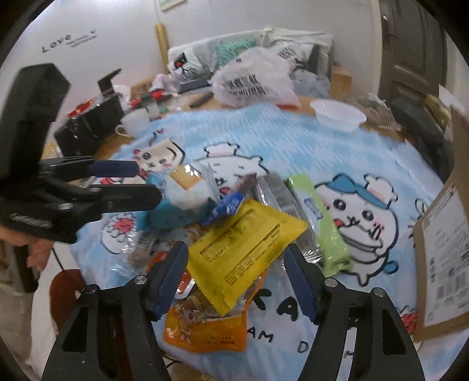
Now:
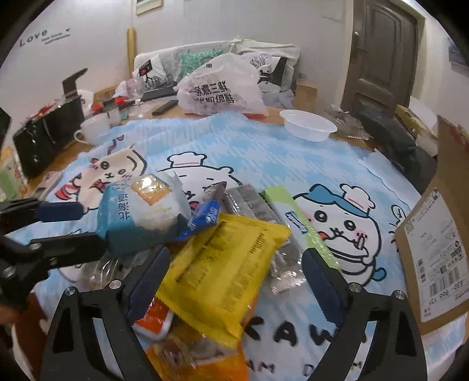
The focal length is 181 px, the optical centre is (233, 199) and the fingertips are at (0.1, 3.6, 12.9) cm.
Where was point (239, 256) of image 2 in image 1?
[253, 241]
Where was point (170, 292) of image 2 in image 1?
[194, 262]
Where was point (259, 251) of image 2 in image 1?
[270, 239]
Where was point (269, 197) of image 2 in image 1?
[292, 184]
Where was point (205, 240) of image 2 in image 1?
[231, 223]
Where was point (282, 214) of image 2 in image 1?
[301, 200]
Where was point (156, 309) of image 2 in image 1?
[184, 274]
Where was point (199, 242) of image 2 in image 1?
[226, 224]
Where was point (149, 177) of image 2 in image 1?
[186, 166]
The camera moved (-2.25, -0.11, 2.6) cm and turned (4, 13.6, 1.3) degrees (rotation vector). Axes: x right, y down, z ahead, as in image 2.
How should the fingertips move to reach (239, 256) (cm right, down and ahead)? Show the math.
In image 1: (253, 241)
Lens distortion: small
Corrected for the turn = (253, 241) rotated by (-4, -13.6, -1.3) degrees = (211, 255)
Shift in x = 211 - 239 = -28 px
Pixels from centre = 211 - 233 = -22 px
Depth = (focal length · move right - pixels from centre · move ahead) / shift = (181 · (-2.25) - (-22) · 2.6) / (-28) = (-407.25 - (-57.2)) / (-28) = -350.05 / (-28) = 12.5 cm
Right of the camera = (x - centre x) · depth / focal length = (239 - 233) · 12.5 / 181 = 0.4 cm
Down from the camera = (y - centre y) · depth / focal length = (256 - 199) · 12.5 / 181 = 3.9 cm
From the fingertips = (right, down, depth) - fingertips = (0.4, 3.9, 12.5) - (0.1, 3.6, 12.9) = (0.3, 0.3, -0.4) cm
Would the fingertips close on that exact spot? yes
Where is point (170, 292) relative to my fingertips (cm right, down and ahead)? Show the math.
In image 1: (194, 262)
Lens distortion: too large to triangulate
Depth by eye ≈ 11.0 cm
Right of the camera ≈ -4.5 cm
Down from the camera ≈ 6.6 cm
From the fingertips = (right, down, depth) - fingertips = (-4.5, 6.6, 11.0) - (0.1, 3.6, 12.9) = (-4.6, 3.0, -1.9) cm
Would the fingertips close on that exact spot? no
